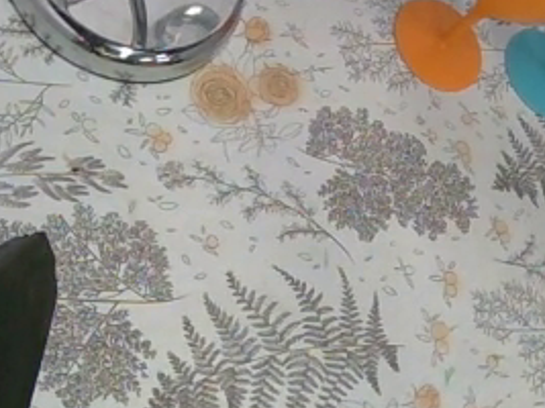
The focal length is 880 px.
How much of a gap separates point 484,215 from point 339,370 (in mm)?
159

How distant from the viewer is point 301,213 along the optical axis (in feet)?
1.747

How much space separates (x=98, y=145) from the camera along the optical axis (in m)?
0.491

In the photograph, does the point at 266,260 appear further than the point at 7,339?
Yes

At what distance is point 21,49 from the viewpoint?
0.488 m

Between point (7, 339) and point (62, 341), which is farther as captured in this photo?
point (62, 341)

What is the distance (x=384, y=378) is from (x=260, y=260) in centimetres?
10.2

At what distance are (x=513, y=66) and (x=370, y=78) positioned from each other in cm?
13.2

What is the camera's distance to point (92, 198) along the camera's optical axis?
1.576 ft

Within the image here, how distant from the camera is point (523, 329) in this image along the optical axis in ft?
1.896

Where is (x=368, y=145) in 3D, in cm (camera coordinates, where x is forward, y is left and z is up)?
(56.9, -6.3, 3.8)

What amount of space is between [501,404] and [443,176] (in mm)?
151

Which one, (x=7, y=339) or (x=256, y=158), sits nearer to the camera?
(x=7, y=339)

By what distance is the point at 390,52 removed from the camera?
0.602 meters

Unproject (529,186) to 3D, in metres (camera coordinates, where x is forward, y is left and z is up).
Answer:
(0.619, -0.184, 0.013)

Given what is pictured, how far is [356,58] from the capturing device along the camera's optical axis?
0.587 meters

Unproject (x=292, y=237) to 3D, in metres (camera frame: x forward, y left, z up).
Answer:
(0.525, -0.013, -0.019)

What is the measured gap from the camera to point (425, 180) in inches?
22.87

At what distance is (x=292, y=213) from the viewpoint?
1.738 ft

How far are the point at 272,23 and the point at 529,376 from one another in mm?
283

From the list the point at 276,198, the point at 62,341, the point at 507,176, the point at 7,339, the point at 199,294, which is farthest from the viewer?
the point at 507,176

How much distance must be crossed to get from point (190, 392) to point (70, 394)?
0.063 metres

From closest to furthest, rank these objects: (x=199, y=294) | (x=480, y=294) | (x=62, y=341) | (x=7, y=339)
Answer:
(x=7, y=339) → (x=62, y=341) → (x=199, y=294) → (x=480, y=294)
